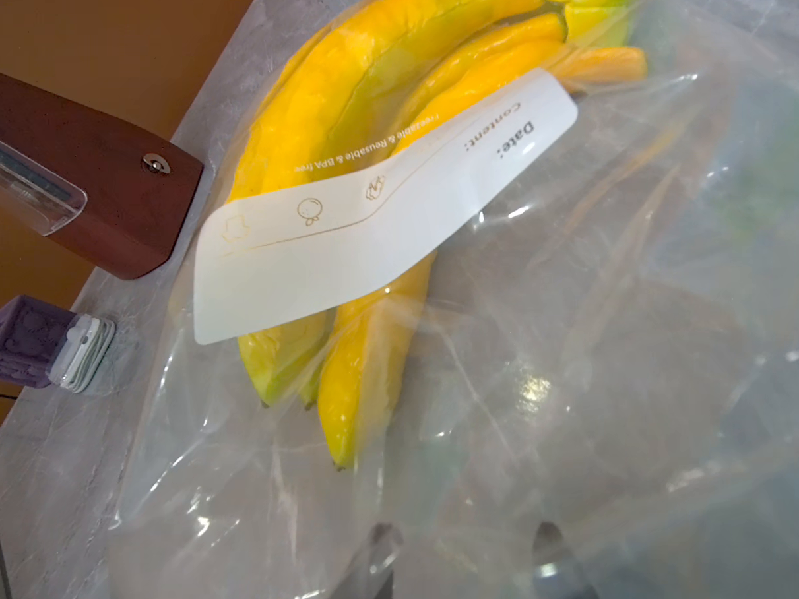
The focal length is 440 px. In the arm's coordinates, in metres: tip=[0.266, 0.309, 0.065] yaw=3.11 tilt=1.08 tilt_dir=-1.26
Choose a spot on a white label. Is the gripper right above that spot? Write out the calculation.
White label: at (379, 216)
Going straight down, the gripper lands at: (558, 553)
Error right in the image ≈ -0.043 m
Error up in the image ≈ 0.107 m
Image right, in the arm's axes = (cos(yaw), sin(yaw)) = (cos(3.11), sin(3.11)) = (-1.000, 0.032)
Image up, in the arm's axes = (-sin(yaw), cos(yaw)) = (-0.032, -1.000)
Move = error right × image right + error up × image up = -0.043 × (-1.000, 0.032) + 0.107 × (-0.032, -1.000) = (0.040, -0.108) m
Goal = tip + move = (0.266, 0.309) + (0.040, -0.108) = (0.306, 0.201) m
Length of the move = √(0.040² + (-0.108)²) = 0.115 m
Lined up (within 0.02 m)? 0.115 ≥ 0.02, so no
